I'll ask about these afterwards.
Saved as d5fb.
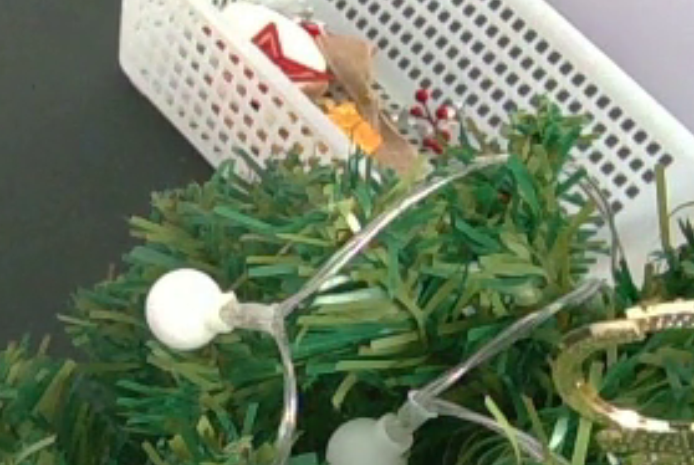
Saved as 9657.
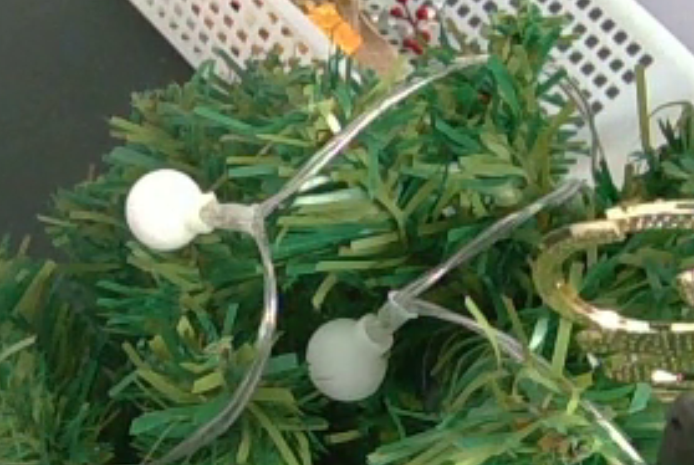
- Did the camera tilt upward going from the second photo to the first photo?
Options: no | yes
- yes
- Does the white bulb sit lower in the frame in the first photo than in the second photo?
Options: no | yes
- yes
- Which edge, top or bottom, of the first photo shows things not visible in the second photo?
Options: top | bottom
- top
